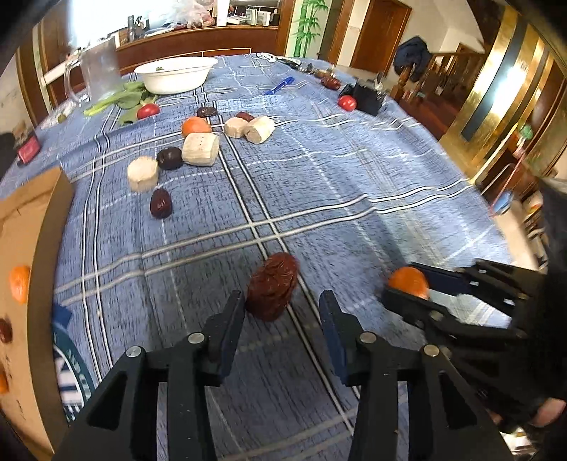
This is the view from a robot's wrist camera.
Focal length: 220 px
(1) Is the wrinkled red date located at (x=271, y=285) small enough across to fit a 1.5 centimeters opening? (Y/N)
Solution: N.
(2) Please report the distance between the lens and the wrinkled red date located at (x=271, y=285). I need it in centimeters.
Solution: Around 12 centimeters.
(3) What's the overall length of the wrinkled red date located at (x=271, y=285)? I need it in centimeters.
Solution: Around 4 centimeters.
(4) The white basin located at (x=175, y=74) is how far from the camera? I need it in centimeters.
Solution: Around 23 centimeters.
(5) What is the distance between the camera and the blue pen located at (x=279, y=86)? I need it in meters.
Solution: Around 0.32 meters.
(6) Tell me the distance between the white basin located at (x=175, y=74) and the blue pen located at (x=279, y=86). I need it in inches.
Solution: Around 7 inches.
